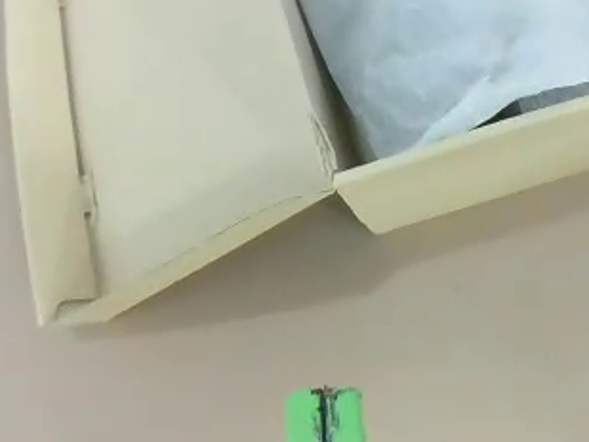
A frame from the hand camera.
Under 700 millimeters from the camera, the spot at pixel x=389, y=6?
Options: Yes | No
Yes

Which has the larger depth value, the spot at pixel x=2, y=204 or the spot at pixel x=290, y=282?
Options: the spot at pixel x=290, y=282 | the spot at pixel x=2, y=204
the spot at pixel x=2, y=204

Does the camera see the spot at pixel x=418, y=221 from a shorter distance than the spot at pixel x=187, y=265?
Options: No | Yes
No

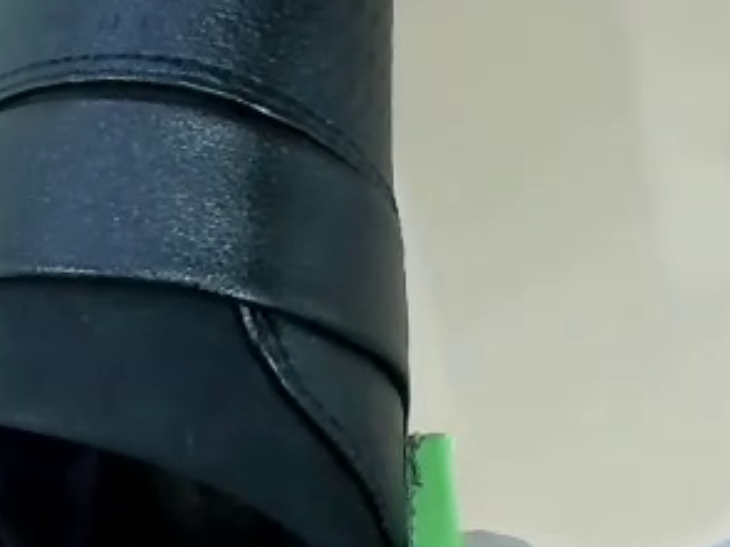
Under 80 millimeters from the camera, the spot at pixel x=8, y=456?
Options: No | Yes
No

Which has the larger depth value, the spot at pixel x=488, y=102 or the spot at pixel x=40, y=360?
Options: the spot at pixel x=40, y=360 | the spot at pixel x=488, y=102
the spot at pixel x=488, y=102

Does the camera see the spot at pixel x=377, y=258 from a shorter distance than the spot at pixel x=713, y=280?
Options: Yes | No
Yes

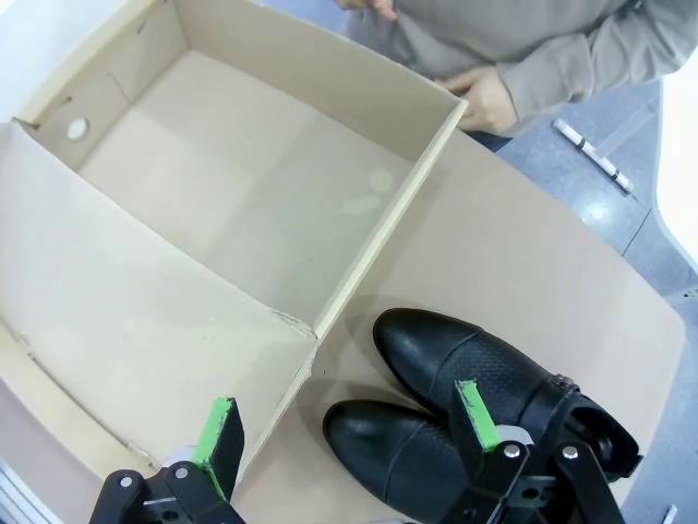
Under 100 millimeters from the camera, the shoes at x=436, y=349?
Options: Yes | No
No

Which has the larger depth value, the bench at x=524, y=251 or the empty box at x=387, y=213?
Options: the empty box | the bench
the bench

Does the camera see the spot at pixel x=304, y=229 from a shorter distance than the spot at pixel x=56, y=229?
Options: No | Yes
No

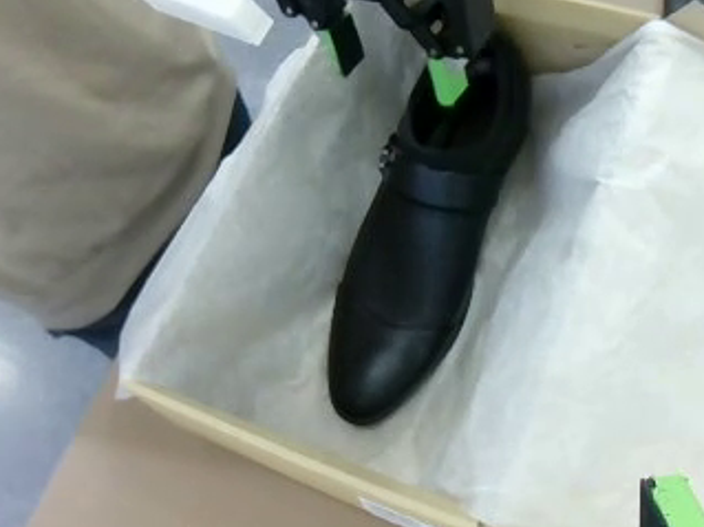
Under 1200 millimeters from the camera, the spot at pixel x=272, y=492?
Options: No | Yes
Yes

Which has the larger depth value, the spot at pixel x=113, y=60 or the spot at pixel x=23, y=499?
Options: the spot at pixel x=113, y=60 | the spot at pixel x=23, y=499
the spot at pixel x=23, y=499

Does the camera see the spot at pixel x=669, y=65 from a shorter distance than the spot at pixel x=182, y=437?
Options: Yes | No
Yes

